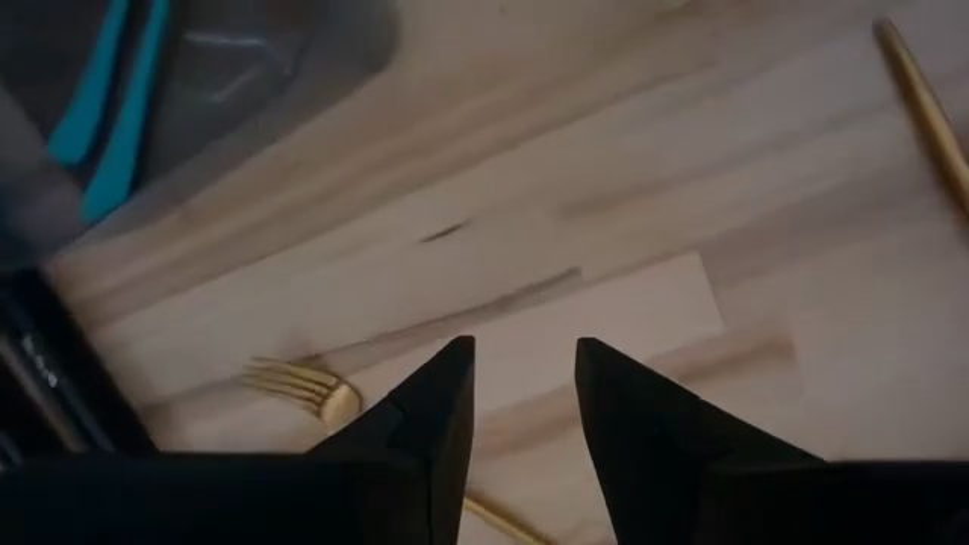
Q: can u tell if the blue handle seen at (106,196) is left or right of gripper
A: Left
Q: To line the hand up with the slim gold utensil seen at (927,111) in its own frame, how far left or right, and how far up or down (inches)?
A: Right: 6 in / up: 2 in
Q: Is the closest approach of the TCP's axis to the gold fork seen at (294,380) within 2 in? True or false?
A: False
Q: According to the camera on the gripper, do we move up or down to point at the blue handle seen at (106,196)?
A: Up
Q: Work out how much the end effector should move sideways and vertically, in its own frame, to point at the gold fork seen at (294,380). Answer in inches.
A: Left: 4 in / down: 3 in
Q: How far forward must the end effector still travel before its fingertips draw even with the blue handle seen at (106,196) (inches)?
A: Approximately 5 in
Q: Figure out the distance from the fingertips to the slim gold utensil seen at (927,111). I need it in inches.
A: Approximately 8 in
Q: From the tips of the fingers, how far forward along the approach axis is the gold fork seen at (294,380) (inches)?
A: Approximately 5 in
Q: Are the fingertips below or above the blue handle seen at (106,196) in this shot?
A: Below
